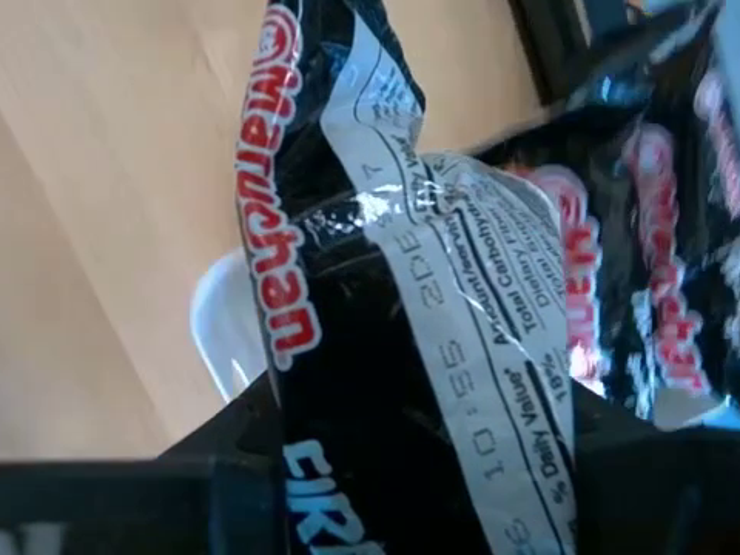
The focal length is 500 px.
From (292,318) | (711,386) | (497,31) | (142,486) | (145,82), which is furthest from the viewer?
(497,31)

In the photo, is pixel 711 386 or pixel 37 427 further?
pixel 37 427

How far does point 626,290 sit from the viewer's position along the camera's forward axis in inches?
6.60

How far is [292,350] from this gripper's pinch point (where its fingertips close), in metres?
0.048

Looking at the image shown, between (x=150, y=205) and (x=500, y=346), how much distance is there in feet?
0.675

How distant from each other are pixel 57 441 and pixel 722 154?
29.4cm

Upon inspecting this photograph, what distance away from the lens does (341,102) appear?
0.077 meters

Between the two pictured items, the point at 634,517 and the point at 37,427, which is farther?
the point at 37,427

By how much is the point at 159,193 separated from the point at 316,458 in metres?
0.198

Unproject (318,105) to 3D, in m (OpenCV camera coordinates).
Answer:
(-0.008, -0.026, 0.075)

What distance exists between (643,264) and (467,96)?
0.414ft

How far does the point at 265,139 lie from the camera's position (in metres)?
0.071

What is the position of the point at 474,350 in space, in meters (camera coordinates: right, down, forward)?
(0.013, 0.009, 0.063)

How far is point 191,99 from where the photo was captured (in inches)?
8.78

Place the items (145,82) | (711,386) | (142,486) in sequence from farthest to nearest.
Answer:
(145,82)
(711,386)
(142,486)

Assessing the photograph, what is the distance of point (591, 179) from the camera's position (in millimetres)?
163

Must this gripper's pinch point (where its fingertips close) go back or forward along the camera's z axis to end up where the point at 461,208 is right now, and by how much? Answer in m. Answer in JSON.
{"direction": "back", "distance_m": 0.038}

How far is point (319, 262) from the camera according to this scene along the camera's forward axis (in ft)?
0.214

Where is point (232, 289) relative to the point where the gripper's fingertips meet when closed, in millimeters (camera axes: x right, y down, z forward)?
(-69, -13, 130)

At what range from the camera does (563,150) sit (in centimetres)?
16.7

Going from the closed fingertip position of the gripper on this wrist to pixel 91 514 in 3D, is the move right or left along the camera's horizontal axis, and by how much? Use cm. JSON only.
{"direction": "left", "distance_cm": 2.1}

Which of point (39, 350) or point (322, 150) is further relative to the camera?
point (39, 350)

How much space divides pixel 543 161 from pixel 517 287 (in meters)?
0.114

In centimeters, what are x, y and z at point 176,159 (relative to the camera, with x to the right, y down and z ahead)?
(-9.0, -5.5, 22.6)

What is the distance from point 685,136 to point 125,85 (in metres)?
0.217

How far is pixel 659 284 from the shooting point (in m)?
0.168

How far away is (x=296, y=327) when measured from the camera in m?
0.064
